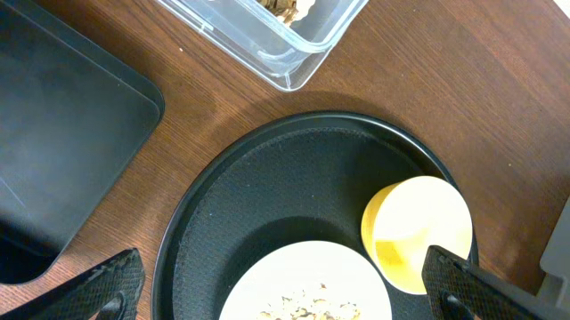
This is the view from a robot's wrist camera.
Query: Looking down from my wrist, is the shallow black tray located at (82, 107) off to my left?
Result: yes
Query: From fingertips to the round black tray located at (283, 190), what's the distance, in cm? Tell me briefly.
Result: Approximately 21.2 cm.
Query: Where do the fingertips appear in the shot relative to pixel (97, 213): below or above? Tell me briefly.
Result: The fingertips appear below pixel (97, 213) in the shot.
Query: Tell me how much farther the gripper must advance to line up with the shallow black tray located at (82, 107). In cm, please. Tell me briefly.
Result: 18.4 cm forward.
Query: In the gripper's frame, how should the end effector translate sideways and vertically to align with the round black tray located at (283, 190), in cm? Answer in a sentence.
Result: It's 0.2 cm left and 9.1 cm down in the gripper's frame.
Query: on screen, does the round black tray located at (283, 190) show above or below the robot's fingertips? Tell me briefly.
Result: The round black tray located at (283, 190) appears above the robot's fingertips in the camera image.
